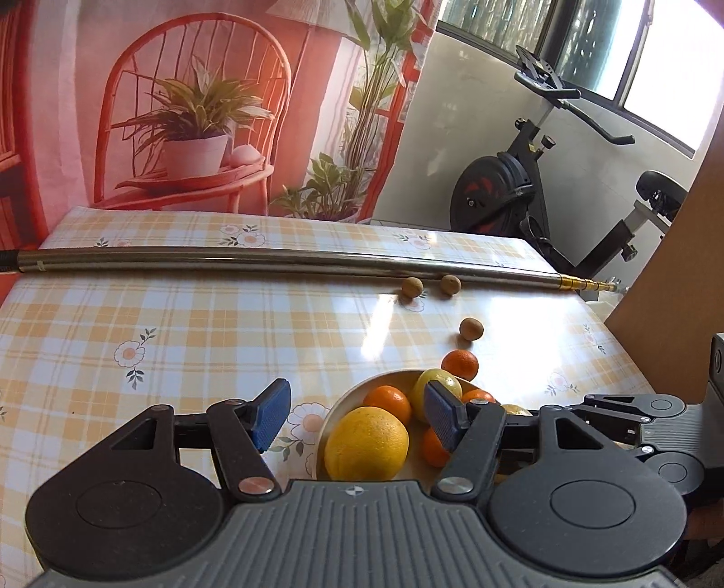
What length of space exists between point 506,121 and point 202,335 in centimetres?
165.8

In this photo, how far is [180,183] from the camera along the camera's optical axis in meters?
0.563

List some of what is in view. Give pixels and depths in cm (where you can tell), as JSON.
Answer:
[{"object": "big yellow citrus", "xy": [367, 443], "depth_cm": 19.9}, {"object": "exercise bike", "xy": [521, 195], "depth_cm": 108.3}, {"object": "pale bowl", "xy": [337, 407]}, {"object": "long metal pole", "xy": [272, 258], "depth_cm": 36.9}, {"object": "yellow-green fruit", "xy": [445, 379]}, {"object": "checked tablecloth", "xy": [181, 326], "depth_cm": 29.4}]

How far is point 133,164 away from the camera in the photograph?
464 mm

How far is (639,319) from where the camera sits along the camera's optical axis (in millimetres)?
466

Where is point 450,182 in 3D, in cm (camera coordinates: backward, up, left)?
(-155.5, 62.1, -47.3)

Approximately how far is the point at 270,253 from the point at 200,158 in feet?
1.181

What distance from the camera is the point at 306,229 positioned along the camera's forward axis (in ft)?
1.593

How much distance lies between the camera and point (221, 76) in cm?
47.2

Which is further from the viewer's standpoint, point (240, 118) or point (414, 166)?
point (414, 166)

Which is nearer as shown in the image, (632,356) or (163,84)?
(163,84)

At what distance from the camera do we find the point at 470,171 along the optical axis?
4.482 feet

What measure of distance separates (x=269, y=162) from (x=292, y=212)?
0.188m

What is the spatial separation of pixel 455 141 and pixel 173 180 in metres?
1.307

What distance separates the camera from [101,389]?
0.715 feet

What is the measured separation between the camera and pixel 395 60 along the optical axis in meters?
0.753

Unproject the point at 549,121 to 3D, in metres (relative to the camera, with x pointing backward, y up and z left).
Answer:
(-1.175, 0.843, -0.885)

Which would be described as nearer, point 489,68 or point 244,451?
point 244,451
